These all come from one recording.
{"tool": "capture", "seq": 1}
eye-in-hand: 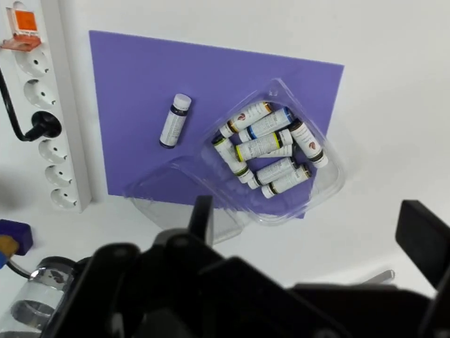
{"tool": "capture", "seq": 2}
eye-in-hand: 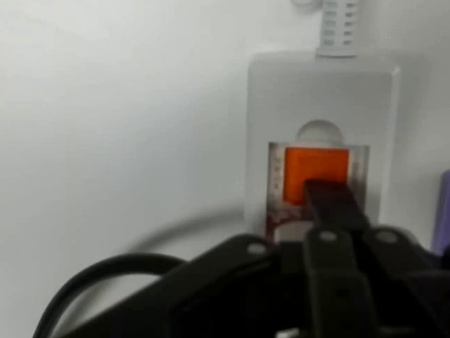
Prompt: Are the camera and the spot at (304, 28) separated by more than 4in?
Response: Yep

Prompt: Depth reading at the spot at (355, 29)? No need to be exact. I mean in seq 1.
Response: Roughly 16in from the viewpoint.

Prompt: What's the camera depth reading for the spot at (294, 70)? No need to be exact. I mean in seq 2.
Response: Roughly 7in.

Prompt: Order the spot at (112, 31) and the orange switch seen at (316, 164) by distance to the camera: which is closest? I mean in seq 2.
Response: The orange switch seen at (316, 164) is the nearer one.

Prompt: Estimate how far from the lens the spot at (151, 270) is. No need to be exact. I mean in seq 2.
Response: Looks like 9in.

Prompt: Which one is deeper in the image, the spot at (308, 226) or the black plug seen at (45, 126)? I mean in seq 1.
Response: Looks like the spot at (308, 226).

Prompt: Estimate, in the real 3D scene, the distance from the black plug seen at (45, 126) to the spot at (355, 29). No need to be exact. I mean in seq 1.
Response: Around 16in.

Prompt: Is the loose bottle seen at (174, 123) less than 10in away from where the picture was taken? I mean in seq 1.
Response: Nope

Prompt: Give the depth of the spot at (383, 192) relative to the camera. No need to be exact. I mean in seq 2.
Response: It's 7in away.

